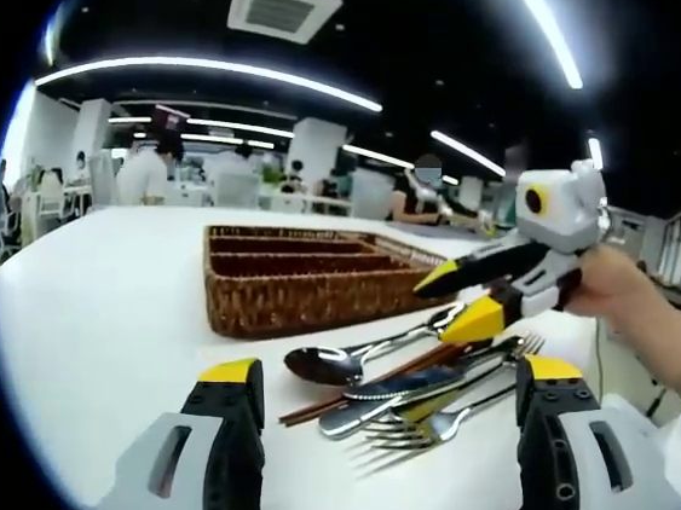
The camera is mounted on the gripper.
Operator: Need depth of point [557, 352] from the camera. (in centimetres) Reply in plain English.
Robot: In this image, the depth of point [557, 352] is roughly 19.9 centimeters.
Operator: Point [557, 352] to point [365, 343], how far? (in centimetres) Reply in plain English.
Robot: Point [557, 352] and point [365, 343] are 22.4 centimeters apart.
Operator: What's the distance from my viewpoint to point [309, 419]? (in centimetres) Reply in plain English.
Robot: The scene depth at point [309, 419] is 12.6 centimeters.
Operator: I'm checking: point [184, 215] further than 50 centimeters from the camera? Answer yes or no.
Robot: yes
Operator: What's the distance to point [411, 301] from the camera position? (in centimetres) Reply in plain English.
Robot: In this image, the depth of point [411, 301] is roughly 29.5 centimeters.
